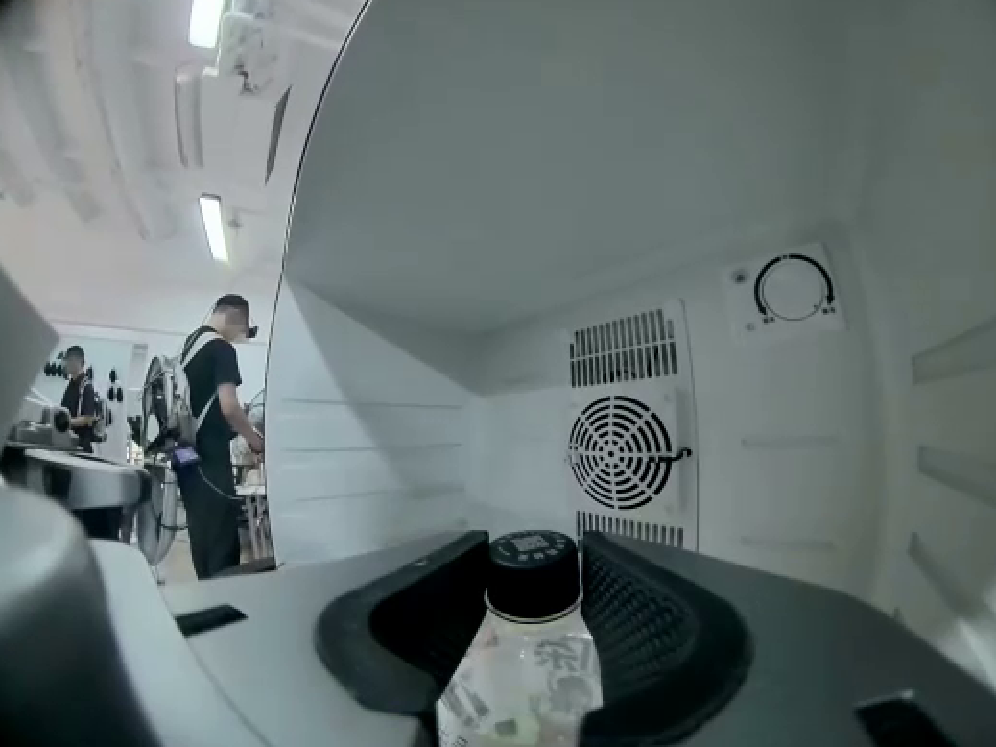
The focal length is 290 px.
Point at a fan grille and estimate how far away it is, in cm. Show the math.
Position in the image: (624, 452)
Endpoints: (584, 410), (657, 496)
Apparent size = √((657 - 584)² + (496 - 410)²) = 113 px
Real size ≈ 8.4 cm
Distance from the camera = focal length × real size / apparent size = 290 × 8.4 / 113 = 21.6 cm
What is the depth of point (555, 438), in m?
0.252
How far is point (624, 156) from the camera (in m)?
0.101
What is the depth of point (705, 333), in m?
0.173
